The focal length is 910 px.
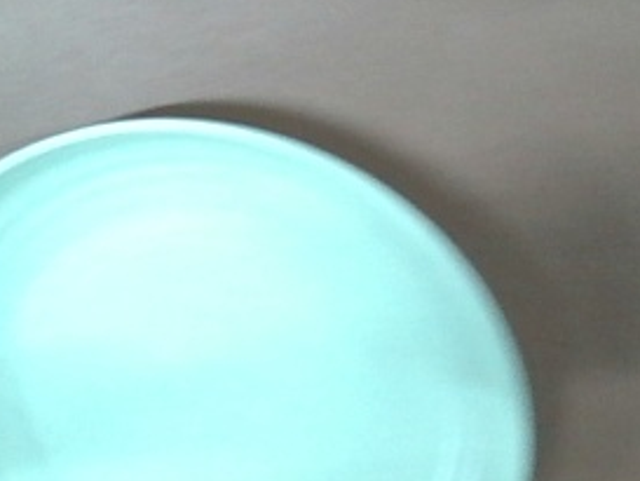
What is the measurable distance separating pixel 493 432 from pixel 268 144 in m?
0.106

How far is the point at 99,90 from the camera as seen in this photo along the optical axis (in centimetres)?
26.2

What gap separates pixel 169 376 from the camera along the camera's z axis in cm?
28.0

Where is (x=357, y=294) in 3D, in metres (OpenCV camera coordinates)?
(0.011, 0.016, 0.264)

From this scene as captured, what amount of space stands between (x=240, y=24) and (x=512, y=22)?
72 mm

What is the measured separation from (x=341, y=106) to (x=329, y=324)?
2.48 inches

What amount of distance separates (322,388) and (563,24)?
0.123 meters

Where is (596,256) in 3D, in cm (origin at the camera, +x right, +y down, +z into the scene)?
(7.9, 0.5, 26.1)

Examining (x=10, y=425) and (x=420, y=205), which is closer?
(x=420, y=205)

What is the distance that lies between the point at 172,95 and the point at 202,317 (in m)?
0.065

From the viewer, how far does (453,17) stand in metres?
0.246

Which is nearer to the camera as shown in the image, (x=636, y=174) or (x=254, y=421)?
(x=636, y=174)

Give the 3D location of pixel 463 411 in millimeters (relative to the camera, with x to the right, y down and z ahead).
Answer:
(42, 51, 266)

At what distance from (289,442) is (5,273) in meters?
0.100

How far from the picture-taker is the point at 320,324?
0.882ft

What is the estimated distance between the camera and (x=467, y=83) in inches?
9.88

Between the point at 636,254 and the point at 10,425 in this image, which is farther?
the point at 10,425

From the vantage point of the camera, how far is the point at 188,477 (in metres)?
0.289

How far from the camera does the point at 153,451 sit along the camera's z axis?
0.288m

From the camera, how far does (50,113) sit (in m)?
0.265

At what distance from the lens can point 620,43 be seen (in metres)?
0.244
